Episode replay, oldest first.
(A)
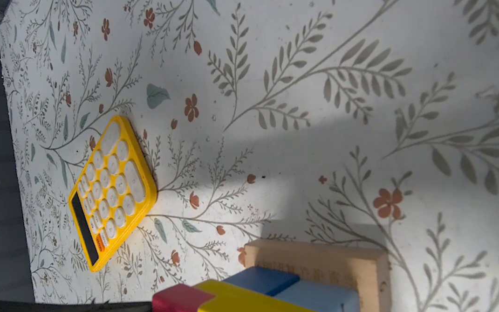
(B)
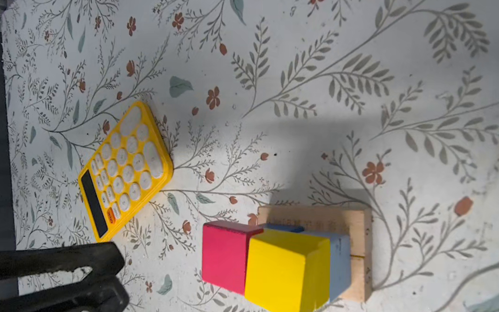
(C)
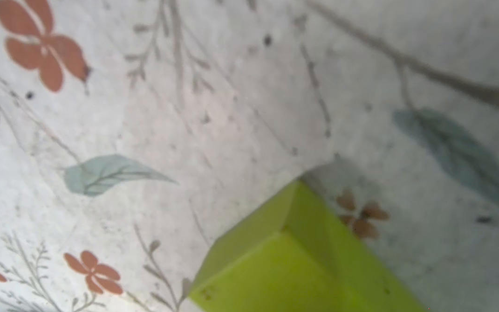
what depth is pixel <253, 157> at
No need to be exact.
62 mm
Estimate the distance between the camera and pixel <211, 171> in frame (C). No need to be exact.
66 mm
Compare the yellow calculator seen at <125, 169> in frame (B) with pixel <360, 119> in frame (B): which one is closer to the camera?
Pixel <360, 119> in frame (B)
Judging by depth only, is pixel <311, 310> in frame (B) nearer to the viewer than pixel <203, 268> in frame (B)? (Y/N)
Y
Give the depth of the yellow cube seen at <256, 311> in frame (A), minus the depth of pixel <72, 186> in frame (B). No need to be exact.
-327 mm
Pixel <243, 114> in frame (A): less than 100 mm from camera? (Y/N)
N
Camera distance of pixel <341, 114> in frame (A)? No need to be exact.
146 mm
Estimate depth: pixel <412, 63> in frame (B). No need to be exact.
172 mm
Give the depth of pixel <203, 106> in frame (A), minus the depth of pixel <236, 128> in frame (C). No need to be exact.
152 mm
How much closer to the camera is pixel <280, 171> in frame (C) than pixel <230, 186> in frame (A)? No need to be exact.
138 mm
